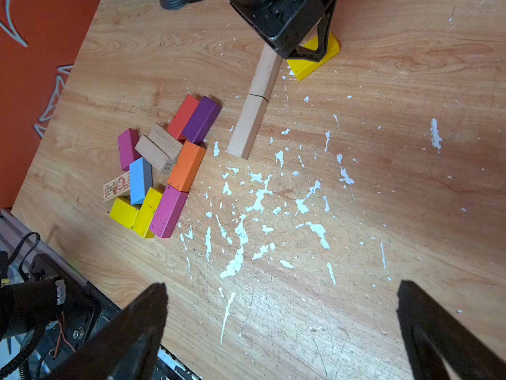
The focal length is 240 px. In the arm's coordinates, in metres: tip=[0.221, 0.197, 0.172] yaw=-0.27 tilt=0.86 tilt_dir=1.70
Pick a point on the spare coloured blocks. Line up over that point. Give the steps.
Spare coloured blocks: at (187, 166)
Going straight down, the gripper lands at: (352, 264)
Offset right in the picture ≈ -0.206 m
Offset up in the picture ≈ 0.106 m
Picture right, in the arm's axes = (cos(yaw), sin(yaw)) = (cos(-0.27), sin(-0.27)) = (0.964, -0.267)
Picture up, in the arm's axes = (-sin(yaw), cos(yaw)) = (0.267, 0.964)
Move = offset right × picture right + offset up × picture up = -0.206 × (0.964, -0.267) + 0.106 × (0.267, 0.964) = (-0.170, 0.157) m
Goal = tip + move = (0.221, 0.197) + (-0.170, 0.157) = (0.051, 0.354) m
Length of the move = √((-0.170)² + 0.157²) = 0.231 m
Lined up already (within 0.02 m)? 0.231 ≥ 0.02, so no
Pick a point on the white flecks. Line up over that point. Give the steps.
White flecks: at (258, 201)
Going straight down, the gripper lands at: (352, 264)
Offset right in the picture ≈ -0.103 m
Offset up in the picture ≈ 0.062 m
Picture right, in the arm's axes = (cos(yaw), sin(yaw)) = (cos(-0.27), sin(-0.27)) = (0.964, -0.267)
Picture up, in the arm's axes = (-sin(yaw), cos(yaw)) = (0.267, 0.964)
Move = offset right × picture right + offset up × picture up = -0.103 × (0.964, -0.267) + 0.062 × (0.267, 0.964) = (-0.083, 0.087) m
Goal = tip + move = (0.221, 0.197) + (-0.083, 0.087) = (0.138, 0.284) m
Length of the move = √((-0.083)² + 0.087²) = 0.120 m
Lined up already (within 0.02 m)? 0.120 ≥ 0.02, so no
